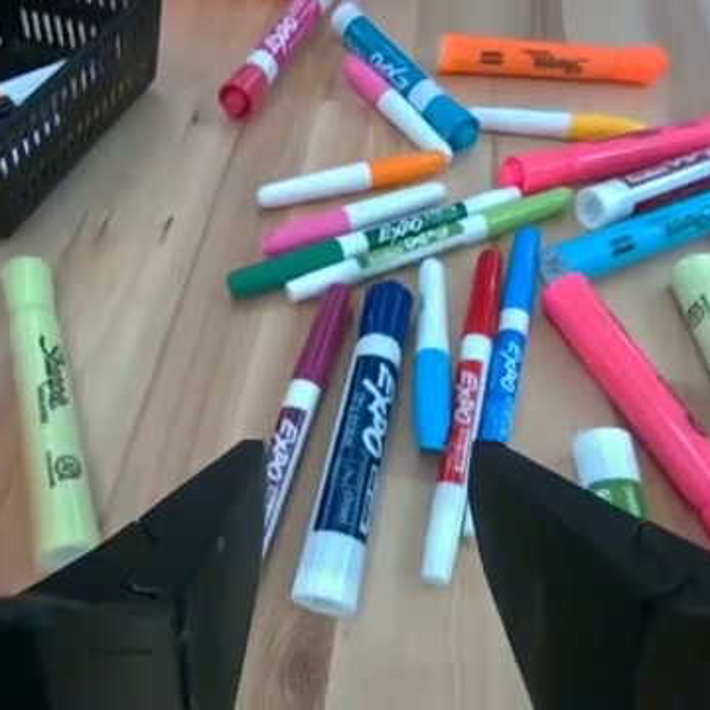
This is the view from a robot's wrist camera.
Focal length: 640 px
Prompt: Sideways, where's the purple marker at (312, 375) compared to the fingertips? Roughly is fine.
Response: Should be 1 cm left.

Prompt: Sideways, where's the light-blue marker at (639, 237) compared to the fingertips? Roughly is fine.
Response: Should be 12 cm right.

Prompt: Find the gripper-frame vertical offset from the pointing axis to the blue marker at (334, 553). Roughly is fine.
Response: Shift 6 cm down.

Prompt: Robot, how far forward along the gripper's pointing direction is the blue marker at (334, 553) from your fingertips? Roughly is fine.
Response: 5 cm more.

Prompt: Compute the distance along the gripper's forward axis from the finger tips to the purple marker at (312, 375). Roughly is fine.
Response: About 11 cm along the axis.

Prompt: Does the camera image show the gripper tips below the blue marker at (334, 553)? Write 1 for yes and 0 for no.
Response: 0.

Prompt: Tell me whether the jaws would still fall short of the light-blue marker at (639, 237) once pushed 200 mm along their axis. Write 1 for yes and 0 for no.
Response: 0

